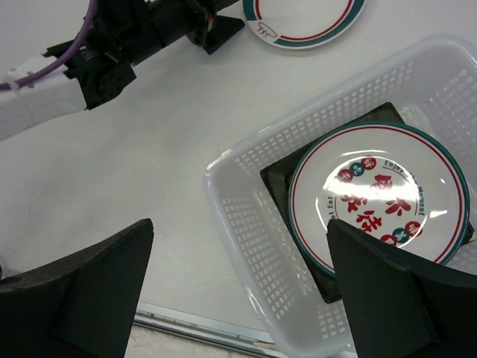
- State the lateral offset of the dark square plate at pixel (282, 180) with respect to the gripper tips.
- right by 6.1 centimetres
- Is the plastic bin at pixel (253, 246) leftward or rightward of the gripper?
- right
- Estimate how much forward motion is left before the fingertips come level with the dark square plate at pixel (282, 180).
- 19.4 centimetres
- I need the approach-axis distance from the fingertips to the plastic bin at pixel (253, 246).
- 11.0 centimetres
